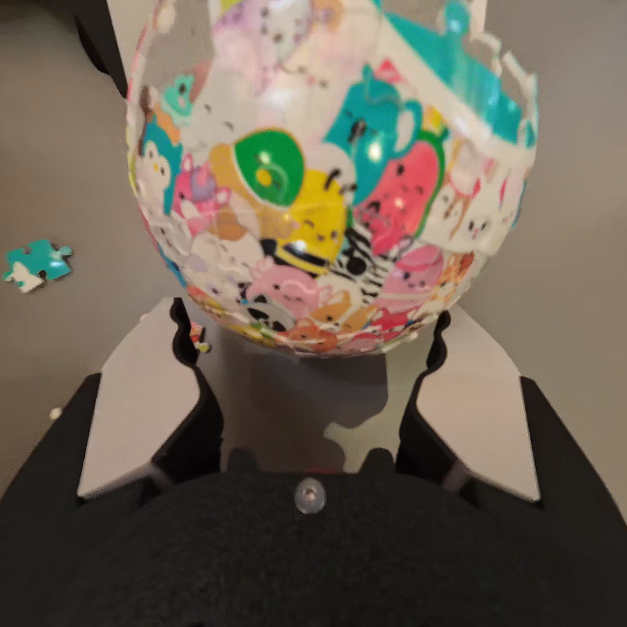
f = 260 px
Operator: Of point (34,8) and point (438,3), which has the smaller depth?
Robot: point (438,3)
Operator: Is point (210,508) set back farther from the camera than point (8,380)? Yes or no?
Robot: no
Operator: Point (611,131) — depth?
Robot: 19.9 cm
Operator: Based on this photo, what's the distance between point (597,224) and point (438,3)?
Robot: 22.9 cm
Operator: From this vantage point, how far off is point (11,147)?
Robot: 17.2 cm
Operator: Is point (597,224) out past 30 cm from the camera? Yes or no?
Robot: no
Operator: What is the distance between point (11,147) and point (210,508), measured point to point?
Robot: 26.2 cm
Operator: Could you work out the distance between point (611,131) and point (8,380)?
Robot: 44.0 cm
